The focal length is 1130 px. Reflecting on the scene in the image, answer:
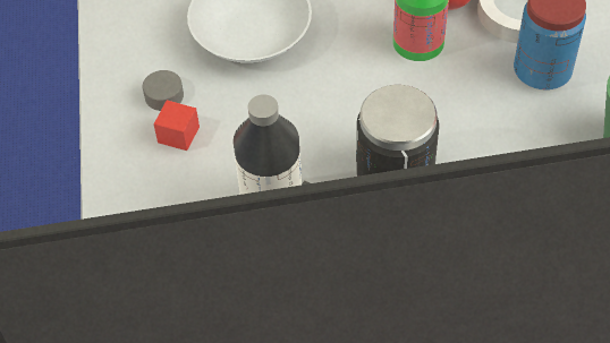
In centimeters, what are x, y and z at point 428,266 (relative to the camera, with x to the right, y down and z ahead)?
(9.0, 7.0, 82.0)

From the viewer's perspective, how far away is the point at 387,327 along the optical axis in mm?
887

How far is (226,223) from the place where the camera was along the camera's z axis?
0.731 metres

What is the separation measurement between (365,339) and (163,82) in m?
0.554

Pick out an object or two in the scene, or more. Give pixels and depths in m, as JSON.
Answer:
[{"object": "bowl", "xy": [250, 16], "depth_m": 1.429}, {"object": "jar", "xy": [396, 130], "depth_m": 1.177}]

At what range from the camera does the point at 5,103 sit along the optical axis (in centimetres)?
254.5

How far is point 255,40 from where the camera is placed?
1.405m

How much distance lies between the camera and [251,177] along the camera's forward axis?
1.161 metres

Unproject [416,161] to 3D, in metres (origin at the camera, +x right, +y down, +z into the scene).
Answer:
(0.119, -0.011, 1.194)

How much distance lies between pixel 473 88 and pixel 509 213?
590 millimetres

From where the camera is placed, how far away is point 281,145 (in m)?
1.135

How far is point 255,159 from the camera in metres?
1.137

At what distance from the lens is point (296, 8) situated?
141.2 centimetres

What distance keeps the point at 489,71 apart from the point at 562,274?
0.542m
